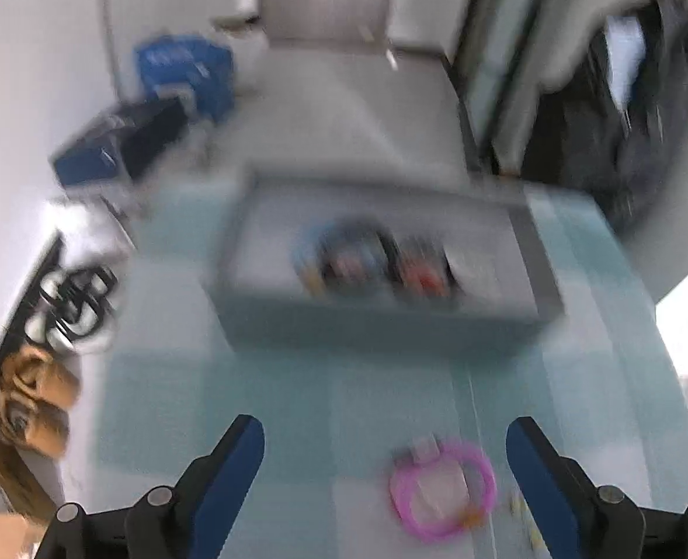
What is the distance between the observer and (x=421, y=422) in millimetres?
183

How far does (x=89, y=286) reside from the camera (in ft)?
2.090

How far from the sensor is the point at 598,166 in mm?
392

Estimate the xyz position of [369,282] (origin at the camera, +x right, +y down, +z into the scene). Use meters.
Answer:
(0.016, 0.002, 0.228)

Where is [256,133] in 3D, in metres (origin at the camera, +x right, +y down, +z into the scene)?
(-0.314, -0.520, 1.176)

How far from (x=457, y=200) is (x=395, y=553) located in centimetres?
21.3

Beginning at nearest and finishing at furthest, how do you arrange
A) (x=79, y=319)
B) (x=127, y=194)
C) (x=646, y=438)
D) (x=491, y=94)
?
(x=646, y=438) < (x=79, y=319) < (x=127, y=194) < (x=491, y=94)

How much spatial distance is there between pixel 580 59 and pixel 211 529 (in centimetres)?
50.7

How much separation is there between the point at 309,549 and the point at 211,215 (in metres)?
0.240

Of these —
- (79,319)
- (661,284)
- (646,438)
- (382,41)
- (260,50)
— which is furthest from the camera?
(382,41)

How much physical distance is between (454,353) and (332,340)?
7.0cm

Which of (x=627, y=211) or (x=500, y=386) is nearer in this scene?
(x=500, y=386)

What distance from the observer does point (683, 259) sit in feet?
1.076

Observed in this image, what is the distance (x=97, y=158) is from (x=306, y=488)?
2.898ft

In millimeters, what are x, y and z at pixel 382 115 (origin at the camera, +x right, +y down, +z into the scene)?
(136, -663, 1335)

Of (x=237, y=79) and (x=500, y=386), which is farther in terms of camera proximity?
(x=237, y=79)

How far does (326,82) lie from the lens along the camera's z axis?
60.42 inches

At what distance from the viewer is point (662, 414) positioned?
181 mm

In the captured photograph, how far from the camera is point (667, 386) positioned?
19.5 cm

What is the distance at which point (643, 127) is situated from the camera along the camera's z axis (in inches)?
12.38

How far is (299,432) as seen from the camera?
0.575 feet

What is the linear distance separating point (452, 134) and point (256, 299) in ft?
4.406

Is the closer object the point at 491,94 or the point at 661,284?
the point at 661,284
